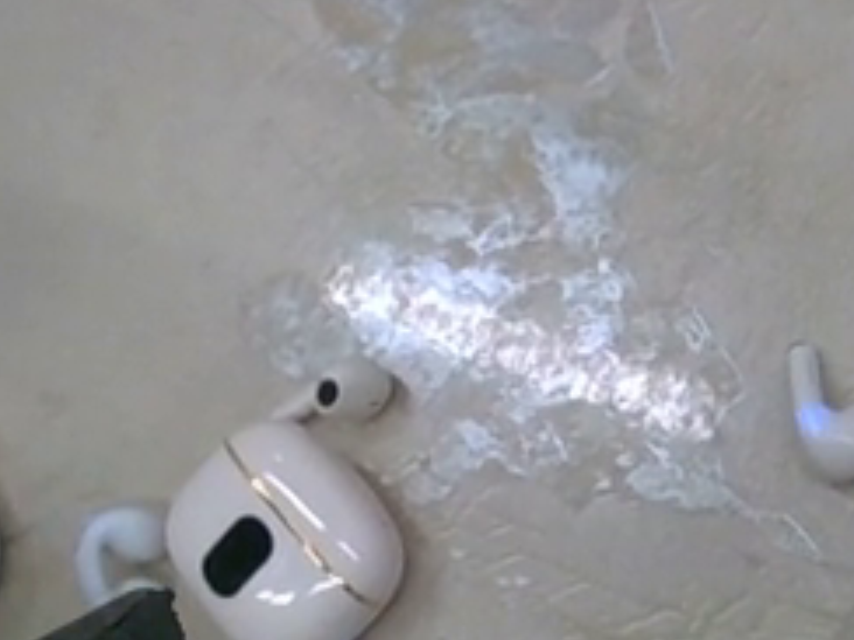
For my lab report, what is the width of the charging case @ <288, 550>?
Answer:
around 5.2 cm
